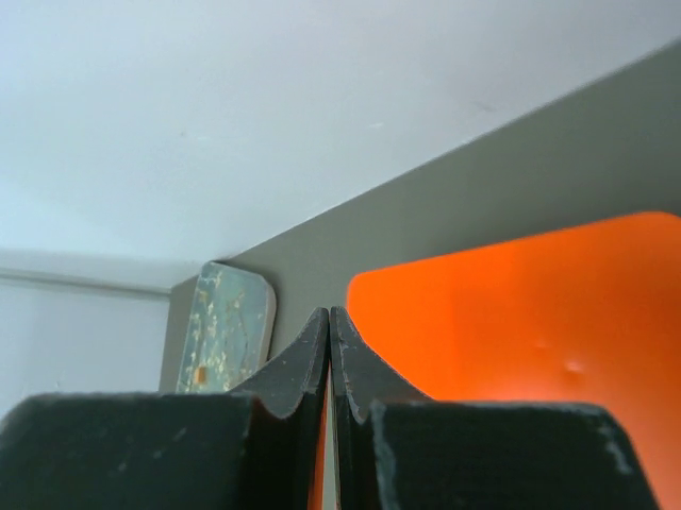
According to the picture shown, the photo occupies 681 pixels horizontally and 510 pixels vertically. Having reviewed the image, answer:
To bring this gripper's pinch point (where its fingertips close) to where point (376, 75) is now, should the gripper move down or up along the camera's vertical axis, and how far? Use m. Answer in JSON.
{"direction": "up", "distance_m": 0.130}

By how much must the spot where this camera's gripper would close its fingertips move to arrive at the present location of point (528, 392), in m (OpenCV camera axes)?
(0.080, 0.034, 0.019)

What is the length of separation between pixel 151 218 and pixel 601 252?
499mm

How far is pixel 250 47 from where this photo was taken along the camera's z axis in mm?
229

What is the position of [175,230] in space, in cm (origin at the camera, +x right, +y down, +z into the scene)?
(-22.3, -3.9, 56.2)

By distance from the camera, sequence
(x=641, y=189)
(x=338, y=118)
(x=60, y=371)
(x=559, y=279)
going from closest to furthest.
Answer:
(x=559, y=279) → (x=641, y=189) → (x=338, y=118) → (x=60, y=371)

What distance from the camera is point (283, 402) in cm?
6.9

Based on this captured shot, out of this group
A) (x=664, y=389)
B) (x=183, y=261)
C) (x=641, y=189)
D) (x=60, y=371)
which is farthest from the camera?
(x=60, y=371)

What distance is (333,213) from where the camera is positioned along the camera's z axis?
1.470 ft

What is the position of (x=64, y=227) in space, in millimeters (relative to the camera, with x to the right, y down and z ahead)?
(-381, -42, 569)

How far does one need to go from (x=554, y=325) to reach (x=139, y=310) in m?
1.01

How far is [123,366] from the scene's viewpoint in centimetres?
95.9

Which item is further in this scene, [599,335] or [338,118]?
[338,118]

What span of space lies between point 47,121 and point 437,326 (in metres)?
0.32

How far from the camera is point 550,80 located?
0.25m

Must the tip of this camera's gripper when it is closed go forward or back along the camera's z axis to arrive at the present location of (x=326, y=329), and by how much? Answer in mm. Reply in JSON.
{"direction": "back", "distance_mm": 31}

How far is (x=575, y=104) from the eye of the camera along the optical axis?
244mm

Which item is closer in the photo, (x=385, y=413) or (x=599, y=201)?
(x=385, y=413)

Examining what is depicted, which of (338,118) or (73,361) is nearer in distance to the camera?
(338,118)

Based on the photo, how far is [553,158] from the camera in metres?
0.25

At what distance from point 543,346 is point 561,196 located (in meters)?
0.12

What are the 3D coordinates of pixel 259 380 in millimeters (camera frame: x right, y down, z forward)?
(-16, 24, 83)

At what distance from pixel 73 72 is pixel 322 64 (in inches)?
6.08

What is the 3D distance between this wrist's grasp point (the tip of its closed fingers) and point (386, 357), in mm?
103

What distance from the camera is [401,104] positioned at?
0.28 m

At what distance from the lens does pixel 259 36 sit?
8.71 inches

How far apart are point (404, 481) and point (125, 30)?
263 millimetres
